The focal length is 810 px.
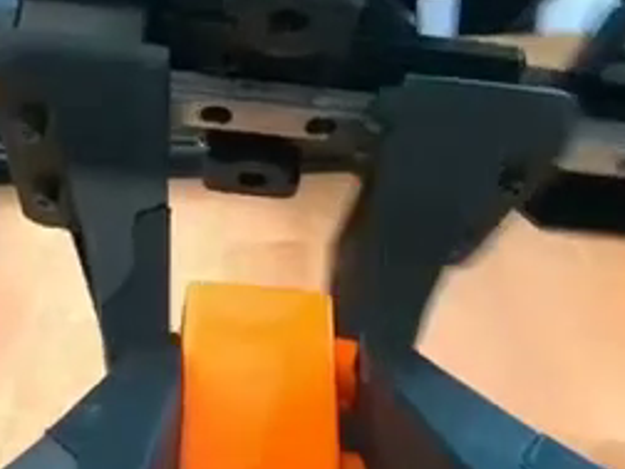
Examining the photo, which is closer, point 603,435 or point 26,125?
point 26,125

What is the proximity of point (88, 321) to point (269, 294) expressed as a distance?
316mm

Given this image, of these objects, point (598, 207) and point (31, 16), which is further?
point (598, 207)

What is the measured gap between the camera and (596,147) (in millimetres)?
162

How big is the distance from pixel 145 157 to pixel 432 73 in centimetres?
5.6

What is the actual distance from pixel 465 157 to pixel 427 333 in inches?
10.55

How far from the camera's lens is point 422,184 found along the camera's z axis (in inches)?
5.24

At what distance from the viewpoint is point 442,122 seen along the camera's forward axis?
132mm

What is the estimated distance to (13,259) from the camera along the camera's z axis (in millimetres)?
439

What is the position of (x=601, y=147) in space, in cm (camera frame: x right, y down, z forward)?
(5.4, -1.6, 16.2)

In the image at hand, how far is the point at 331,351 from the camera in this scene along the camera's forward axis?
0.103 meters

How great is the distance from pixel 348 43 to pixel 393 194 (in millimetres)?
29

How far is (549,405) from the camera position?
0.357 m

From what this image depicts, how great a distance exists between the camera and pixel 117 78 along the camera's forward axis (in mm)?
123

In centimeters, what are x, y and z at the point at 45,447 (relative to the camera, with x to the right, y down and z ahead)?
(-2.4, 1.9, 7.0)

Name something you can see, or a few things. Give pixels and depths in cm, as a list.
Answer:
- block (254, 420): 9.4 cm

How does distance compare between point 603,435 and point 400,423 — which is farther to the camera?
point 603,435

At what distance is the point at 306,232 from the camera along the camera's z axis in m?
0.455
